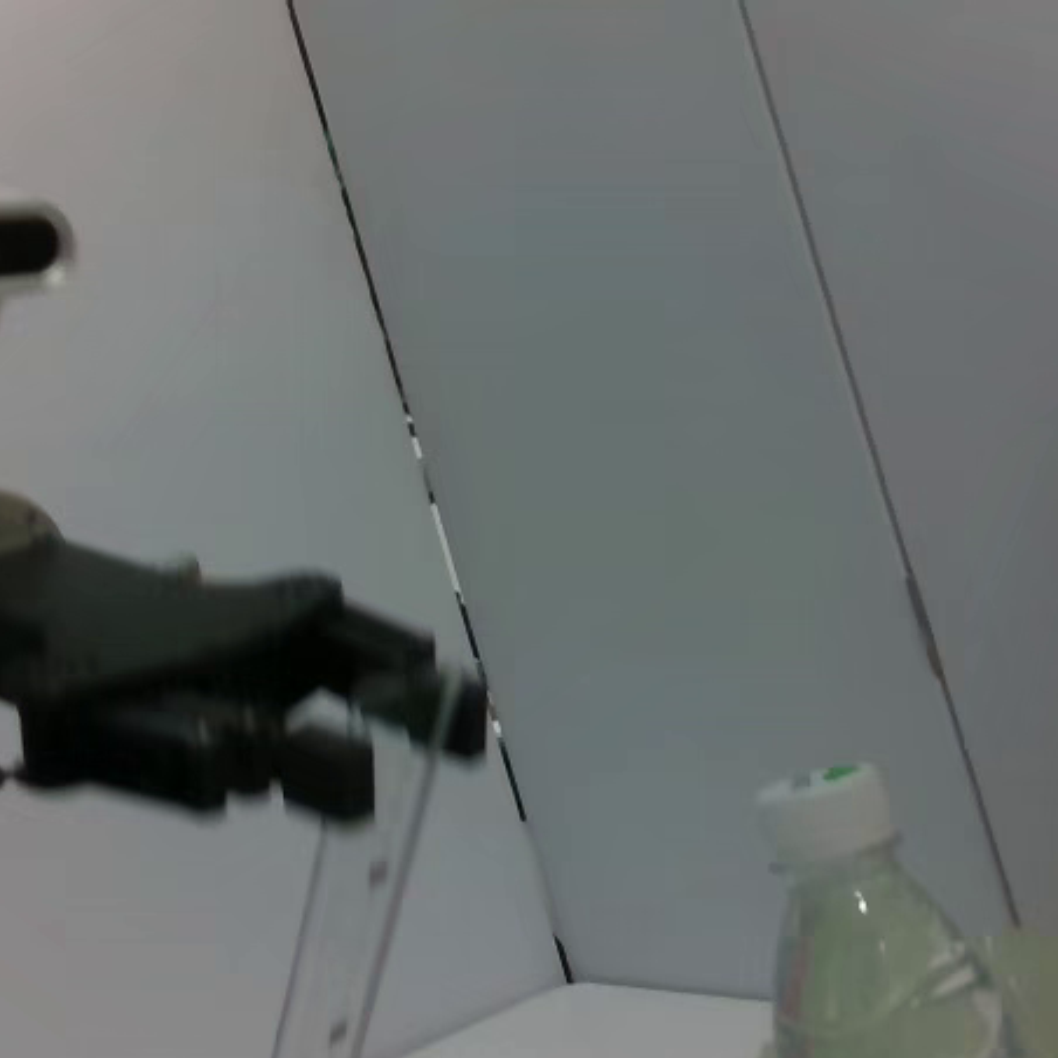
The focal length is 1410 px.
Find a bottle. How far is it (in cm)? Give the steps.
Location: (892, 1028)
Endpoints: (775, 987), (963, 938)
Size in pixels = √((963 - 775)² + (987 - 938)²) = 194 px
True size ≈ 4.7 cm
Depth = focal length × true size / size in pixels = 1410 × 4.7 / 194 = 34.2 cm
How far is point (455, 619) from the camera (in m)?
0.98
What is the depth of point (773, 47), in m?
0.64
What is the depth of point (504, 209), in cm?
84.0
